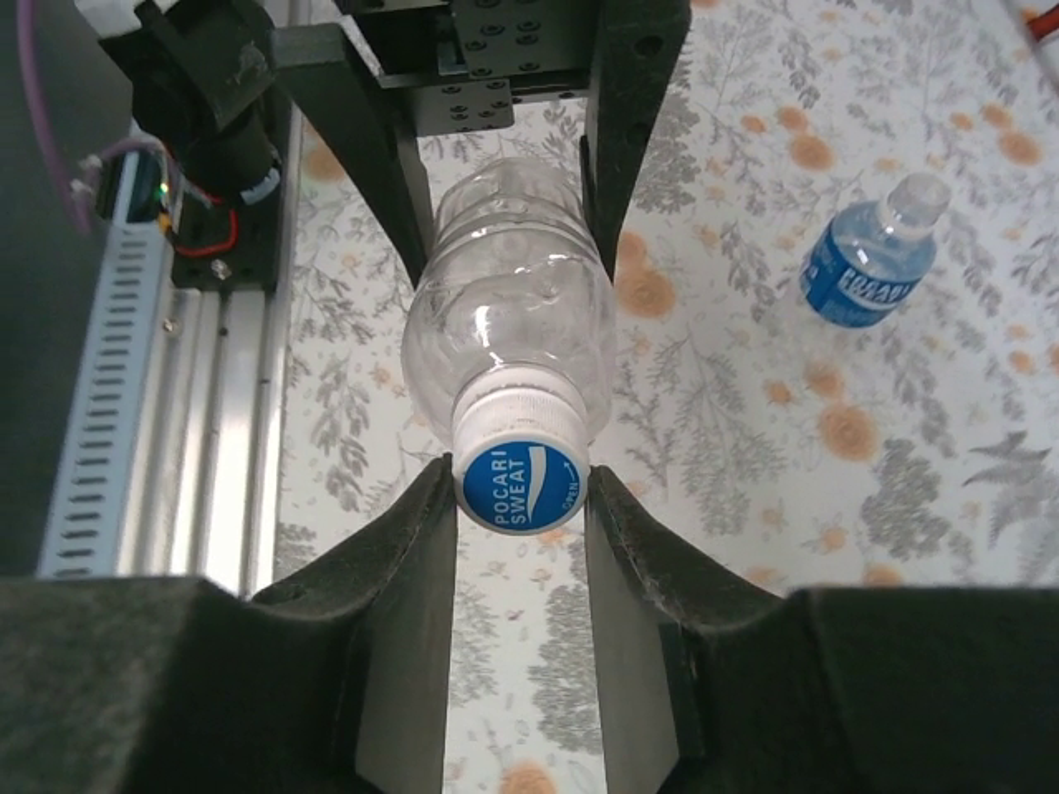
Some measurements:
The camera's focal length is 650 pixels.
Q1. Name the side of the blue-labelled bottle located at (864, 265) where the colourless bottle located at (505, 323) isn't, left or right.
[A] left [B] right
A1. B

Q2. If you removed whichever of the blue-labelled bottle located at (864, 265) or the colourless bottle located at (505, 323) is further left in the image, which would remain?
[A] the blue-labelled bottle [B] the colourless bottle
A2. A

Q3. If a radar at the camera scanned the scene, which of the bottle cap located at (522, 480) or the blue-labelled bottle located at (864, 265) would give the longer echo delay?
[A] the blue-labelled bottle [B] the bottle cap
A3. A

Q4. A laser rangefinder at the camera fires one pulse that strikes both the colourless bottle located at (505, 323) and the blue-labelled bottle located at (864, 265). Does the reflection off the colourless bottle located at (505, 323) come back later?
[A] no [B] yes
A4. A

